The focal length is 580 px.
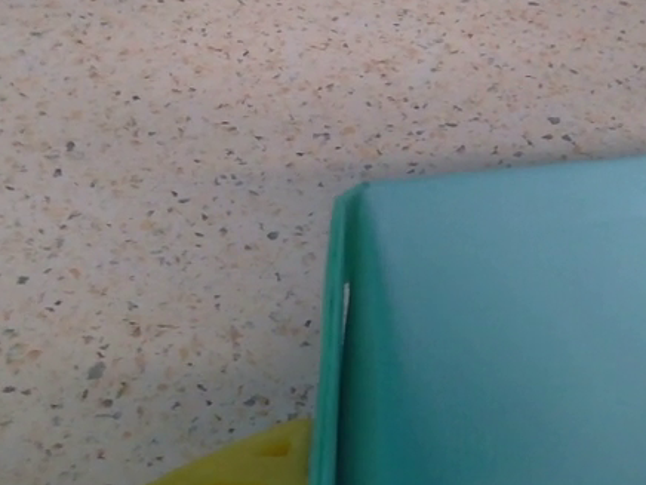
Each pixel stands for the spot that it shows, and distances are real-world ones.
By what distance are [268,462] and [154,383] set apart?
0.086 m

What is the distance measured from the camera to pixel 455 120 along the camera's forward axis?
8.06 inches

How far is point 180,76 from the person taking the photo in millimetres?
217

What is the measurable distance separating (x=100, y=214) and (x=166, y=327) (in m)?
0.047

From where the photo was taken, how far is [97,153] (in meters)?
0.196

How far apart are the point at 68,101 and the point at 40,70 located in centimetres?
2.3

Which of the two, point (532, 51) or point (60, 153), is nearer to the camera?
point (60, 153)

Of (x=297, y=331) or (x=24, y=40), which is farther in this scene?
(x=24, y=40)

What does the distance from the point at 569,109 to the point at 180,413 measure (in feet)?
0.552

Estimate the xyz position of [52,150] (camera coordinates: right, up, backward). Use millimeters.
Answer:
(-92, 31, -197)

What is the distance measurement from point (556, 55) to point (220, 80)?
13.1 cm

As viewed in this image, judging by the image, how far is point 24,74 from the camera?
217mm

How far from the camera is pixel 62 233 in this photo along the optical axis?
7.02 inches

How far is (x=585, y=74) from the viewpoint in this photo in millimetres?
219

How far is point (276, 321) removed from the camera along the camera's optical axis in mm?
162

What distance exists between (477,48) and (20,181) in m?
0.174

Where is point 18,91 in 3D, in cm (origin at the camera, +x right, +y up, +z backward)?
(-11.2, 5.6, -21.3)

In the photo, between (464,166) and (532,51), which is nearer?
(464,166)

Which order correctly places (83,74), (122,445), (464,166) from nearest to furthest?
(122,445) < (464,166) < (83,74)

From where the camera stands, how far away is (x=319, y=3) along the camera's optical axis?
0.794 feet

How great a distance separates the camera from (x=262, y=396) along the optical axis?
0.150 metres

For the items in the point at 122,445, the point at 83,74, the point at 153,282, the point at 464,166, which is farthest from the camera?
the point at 83,74

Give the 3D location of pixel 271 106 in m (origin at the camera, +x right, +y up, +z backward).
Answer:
(-0.018, 0.049, -0.208)
